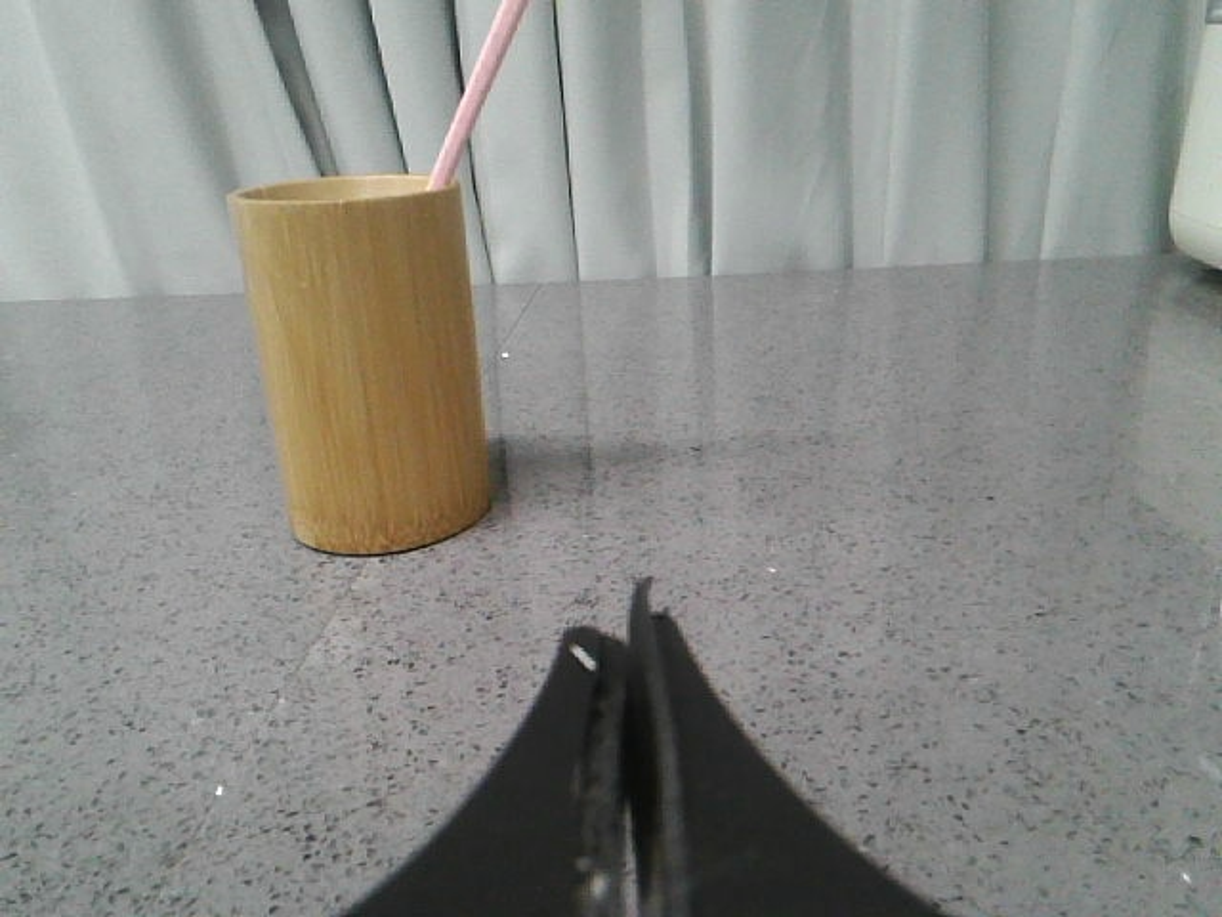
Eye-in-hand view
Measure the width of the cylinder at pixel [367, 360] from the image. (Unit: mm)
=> 77mm
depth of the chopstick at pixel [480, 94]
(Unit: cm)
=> 32.9cm
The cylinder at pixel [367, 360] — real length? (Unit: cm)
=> 14.9cm
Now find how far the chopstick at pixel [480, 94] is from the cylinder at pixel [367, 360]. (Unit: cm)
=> 10.0cm
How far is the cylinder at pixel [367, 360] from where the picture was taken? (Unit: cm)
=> 32.7cm
